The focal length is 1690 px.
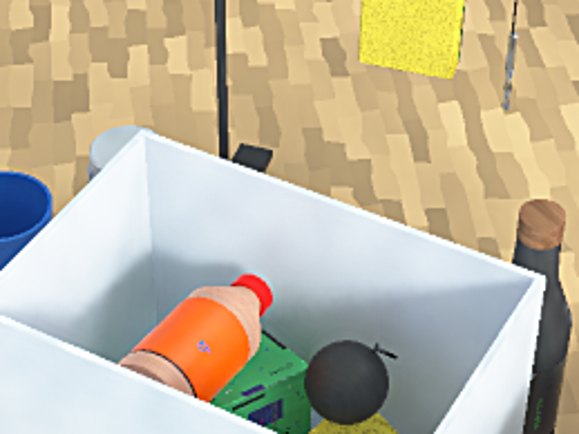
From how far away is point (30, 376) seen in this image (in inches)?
41.10

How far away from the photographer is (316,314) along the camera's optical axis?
118.1cm

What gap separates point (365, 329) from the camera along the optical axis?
3.820 ft

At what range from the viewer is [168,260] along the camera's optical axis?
1.23m

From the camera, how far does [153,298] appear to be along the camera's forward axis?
126.0 centimetres

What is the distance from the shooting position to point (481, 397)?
3.316 ft

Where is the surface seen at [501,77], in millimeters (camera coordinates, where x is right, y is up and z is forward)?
(198, 130, 1577)

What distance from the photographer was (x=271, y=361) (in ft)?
3.81

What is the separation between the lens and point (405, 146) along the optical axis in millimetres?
1500

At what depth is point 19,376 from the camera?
41.35 inches
